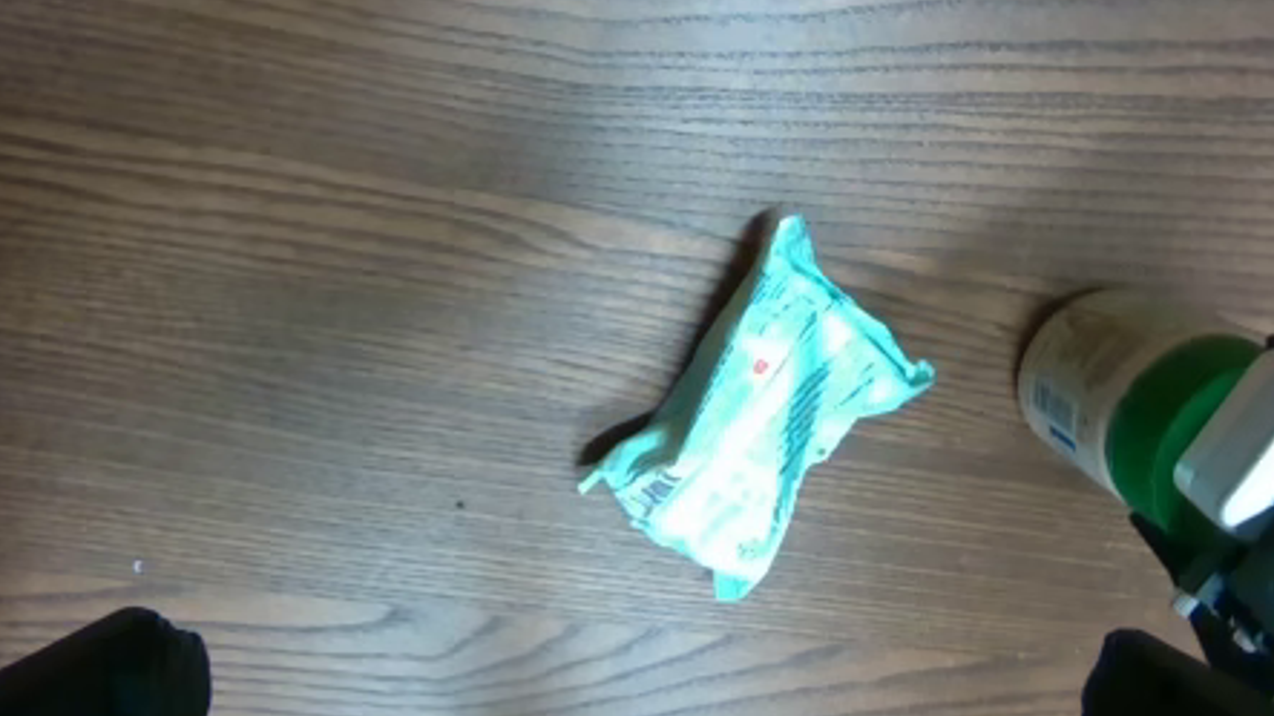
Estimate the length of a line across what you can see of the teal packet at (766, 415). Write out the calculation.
Real size ≈ 10.9 cm
Edges: (665, 544), (853, 305)
Apparent size = sqrt((853 - 665)^2 + (544 - 305)^2) = 304 px
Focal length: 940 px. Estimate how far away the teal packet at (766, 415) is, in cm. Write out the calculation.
Distance from the camera = focal length * real size / apparent size = 940 * 10.9 / 304 = 33.7 cm
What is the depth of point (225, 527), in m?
0.339
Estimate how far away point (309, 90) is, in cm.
29.8
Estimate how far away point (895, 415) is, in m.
0.360
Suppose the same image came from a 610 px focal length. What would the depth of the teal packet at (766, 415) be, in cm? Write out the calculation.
Distance from the camera = focal length * real size / apparent size = 610 * 10.9 / 304 = 21.9 cm
